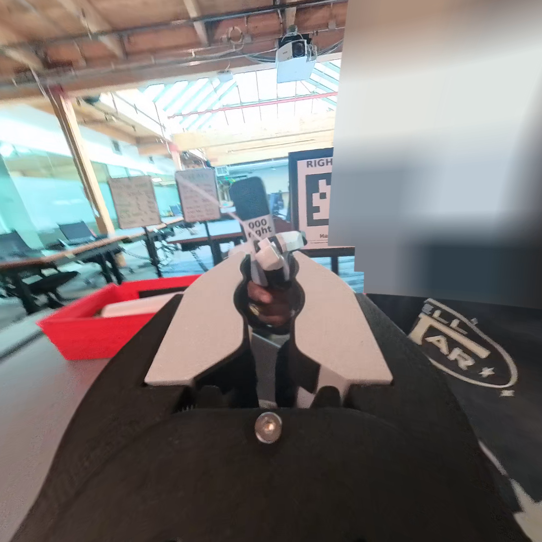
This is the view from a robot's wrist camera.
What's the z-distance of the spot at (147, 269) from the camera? about 415.5 cm
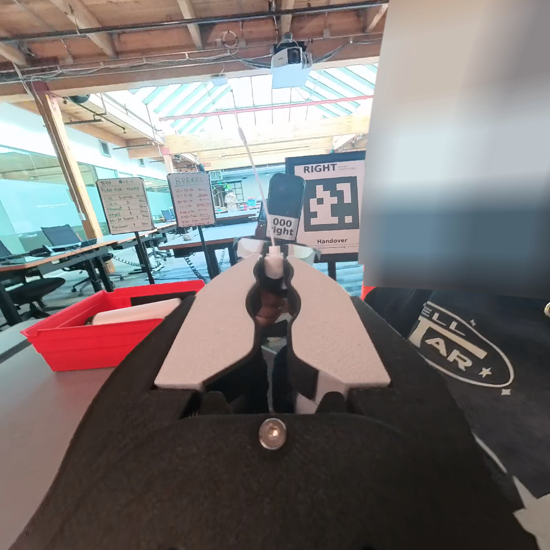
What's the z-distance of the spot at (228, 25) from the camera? about 326.8 cm
